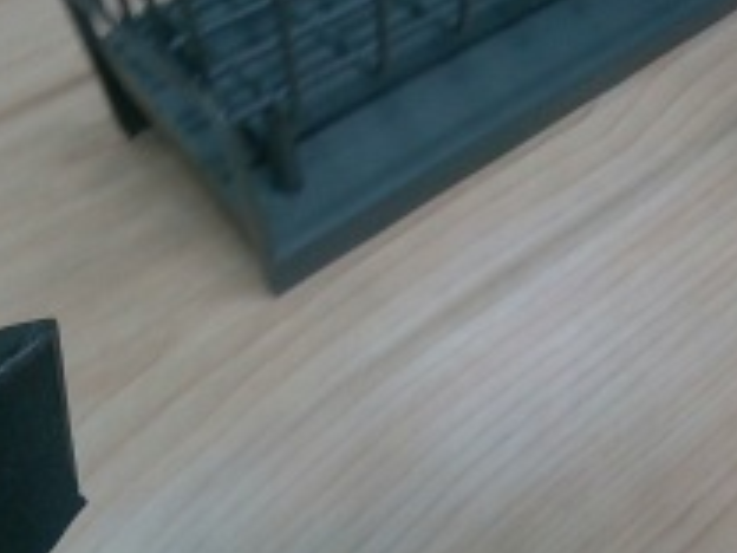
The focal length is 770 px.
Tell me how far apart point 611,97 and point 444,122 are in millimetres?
66

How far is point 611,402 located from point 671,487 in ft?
0.081

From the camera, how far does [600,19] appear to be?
10.30 inches

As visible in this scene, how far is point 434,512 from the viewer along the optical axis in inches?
6.75

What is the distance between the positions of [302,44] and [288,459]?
0.123 m

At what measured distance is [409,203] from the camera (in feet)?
0.749

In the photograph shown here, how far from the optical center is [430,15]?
0.245 meters

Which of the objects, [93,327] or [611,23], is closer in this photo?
[93,327]

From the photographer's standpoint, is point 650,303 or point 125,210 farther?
point 125,210

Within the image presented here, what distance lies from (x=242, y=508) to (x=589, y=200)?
13.4 cm

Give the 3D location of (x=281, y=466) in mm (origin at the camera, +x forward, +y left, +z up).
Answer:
(181, 21, -45)

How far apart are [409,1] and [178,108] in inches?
3.20

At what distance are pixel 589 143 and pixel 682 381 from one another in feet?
0.294

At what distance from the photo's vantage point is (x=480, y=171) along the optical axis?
24.2 centimetres

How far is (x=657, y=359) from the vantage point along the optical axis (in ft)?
0.637

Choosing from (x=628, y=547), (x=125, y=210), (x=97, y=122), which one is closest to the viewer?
(x=628, y=547)

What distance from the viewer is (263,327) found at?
0.208 m

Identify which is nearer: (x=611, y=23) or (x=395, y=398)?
(x=395, y=398)

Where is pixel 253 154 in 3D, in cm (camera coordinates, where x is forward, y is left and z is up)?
(21.6, 3.2, 3.4)

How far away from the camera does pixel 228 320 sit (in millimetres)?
211

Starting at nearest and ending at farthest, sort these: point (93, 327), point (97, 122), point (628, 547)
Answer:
point (628, 547) < point (93, 327) < point (97, 122)

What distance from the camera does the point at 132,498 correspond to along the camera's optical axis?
0.179 meters

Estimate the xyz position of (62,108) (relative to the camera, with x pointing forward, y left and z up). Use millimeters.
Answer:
(278, 109, 60)
